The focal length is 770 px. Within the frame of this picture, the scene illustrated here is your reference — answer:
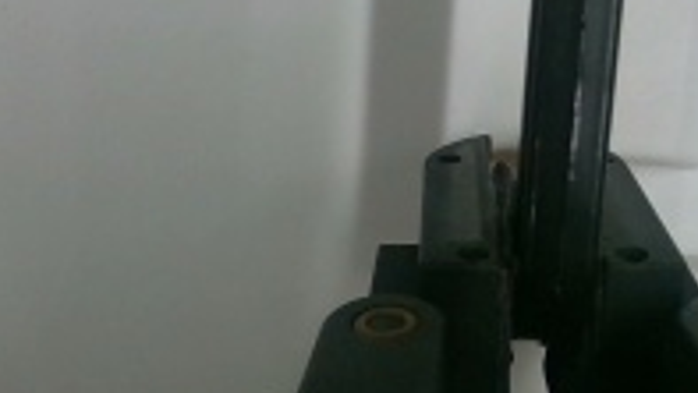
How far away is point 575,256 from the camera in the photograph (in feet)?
0.27

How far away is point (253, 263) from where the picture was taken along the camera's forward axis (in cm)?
17.8

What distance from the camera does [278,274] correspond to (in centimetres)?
17.8

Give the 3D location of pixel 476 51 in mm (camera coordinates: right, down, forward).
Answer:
(27, -31, 160)

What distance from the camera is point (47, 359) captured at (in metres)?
0.19

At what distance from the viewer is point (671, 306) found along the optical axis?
78 mm

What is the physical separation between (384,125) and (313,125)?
0.01m

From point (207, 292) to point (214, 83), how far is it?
0.156 ft

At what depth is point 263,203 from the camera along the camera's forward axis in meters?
0.17

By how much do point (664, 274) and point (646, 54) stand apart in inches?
3.75

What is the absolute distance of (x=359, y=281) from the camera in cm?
17.5

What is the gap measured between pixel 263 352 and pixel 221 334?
0.034ft

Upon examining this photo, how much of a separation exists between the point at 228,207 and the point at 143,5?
4.6cm

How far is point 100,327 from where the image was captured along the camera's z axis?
18.5 centimetres

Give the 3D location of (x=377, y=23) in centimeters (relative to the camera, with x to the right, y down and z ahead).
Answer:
(0.6, -3.6, 16.2)

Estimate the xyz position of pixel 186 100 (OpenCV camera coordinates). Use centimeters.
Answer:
(-3.4, -2.1, 17.1)

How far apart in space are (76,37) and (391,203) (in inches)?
2.96

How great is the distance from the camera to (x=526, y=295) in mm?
87
